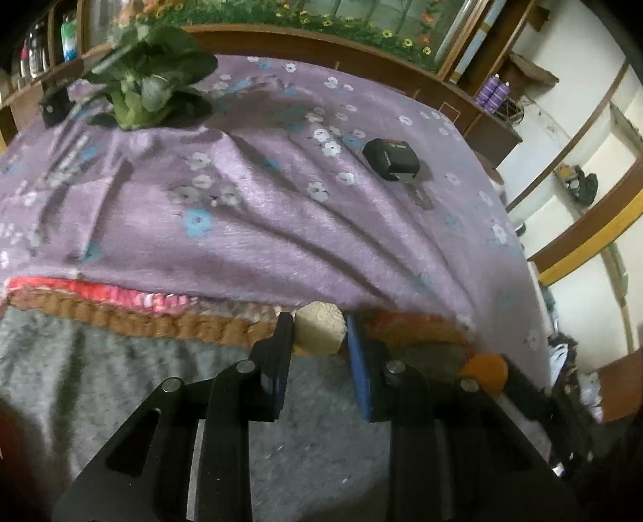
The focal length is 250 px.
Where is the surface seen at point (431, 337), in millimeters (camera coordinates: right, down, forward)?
(74, 49, 143)

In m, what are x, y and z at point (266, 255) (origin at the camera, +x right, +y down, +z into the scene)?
(-0.032, -0.004, 0.152)

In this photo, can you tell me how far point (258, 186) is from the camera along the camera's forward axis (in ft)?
0.576

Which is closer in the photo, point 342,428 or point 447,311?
point 342,428

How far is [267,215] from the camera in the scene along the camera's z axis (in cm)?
17.0

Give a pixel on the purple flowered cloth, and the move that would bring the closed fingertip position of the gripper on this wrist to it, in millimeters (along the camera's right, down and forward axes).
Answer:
(281, 209), offset (-26, -73, 43)

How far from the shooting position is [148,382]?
9.7 cm

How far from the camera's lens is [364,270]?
16.8 centimetres

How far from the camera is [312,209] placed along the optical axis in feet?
0.592

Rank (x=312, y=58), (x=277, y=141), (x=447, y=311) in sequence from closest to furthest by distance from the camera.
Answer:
1. (x=447, y=311)
2. (x=277, y=141)
3. (x=312, y=58)

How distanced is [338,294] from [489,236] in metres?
0.211

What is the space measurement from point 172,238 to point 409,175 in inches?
8.75

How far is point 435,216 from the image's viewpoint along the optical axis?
0.226m

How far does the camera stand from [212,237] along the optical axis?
14.8 cm

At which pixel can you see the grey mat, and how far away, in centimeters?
[121, 381], 9.1 centimeters

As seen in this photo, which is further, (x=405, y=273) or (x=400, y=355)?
(x=405, y=273)

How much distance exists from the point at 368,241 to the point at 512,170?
150.6 centimetres

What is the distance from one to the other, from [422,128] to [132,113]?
395 mm

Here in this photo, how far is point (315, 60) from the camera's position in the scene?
80.9 cm
